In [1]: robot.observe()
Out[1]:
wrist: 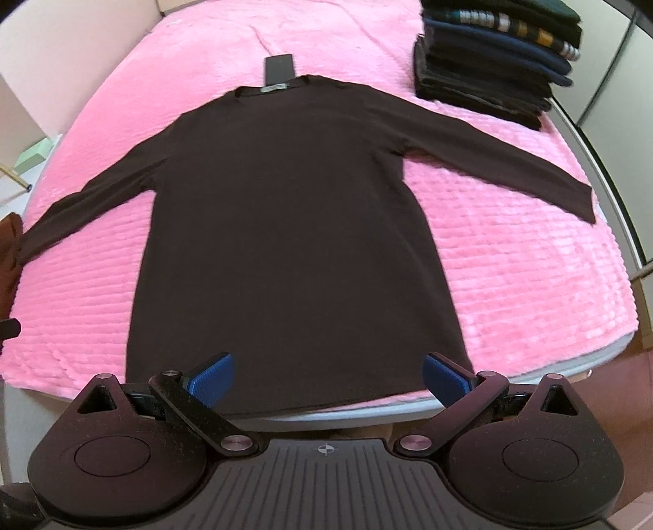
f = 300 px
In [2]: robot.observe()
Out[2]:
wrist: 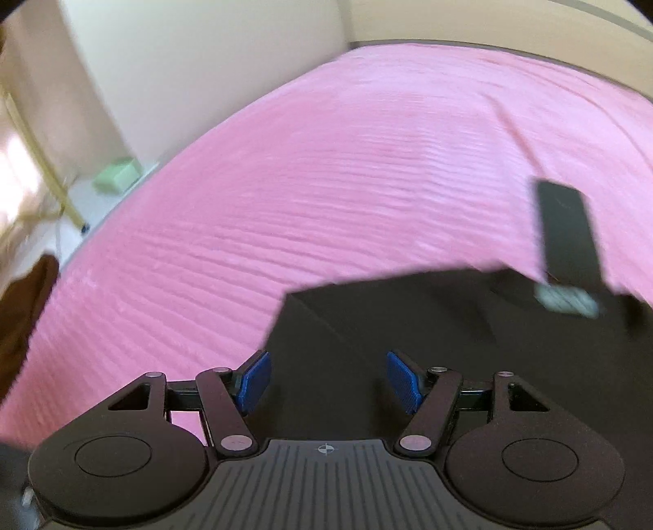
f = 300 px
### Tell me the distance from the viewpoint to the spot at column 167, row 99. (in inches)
23.6 inches

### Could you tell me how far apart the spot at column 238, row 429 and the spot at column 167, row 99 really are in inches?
33.3 inches

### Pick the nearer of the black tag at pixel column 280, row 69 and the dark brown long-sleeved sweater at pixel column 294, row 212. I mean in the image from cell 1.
The dark brown long-sleeved sweater

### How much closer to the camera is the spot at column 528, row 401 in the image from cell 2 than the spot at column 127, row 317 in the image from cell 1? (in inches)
12.4 inches

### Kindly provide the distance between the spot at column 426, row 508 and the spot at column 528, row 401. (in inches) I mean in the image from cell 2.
2.1 inches

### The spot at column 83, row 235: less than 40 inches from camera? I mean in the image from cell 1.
Yes

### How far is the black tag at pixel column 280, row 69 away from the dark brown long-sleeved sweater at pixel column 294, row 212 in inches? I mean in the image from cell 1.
17.6 inches

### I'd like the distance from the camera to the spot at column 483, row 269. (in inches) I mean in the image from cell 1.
15.4 inches

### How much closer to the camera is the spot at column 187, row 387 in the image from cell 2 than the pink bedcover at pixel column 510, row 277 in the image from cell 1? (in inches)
11.8 inches

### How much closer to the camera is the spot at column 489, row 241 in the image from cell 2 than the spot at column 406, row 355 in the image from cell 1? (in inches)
7.5 inches

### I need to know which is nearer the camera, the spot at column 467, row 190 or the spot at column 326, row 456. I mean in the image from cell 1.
The spot at column 326, row 456

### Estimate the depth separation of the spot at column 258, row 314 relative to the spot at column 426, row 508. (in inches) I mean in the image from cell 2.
5.2 inches

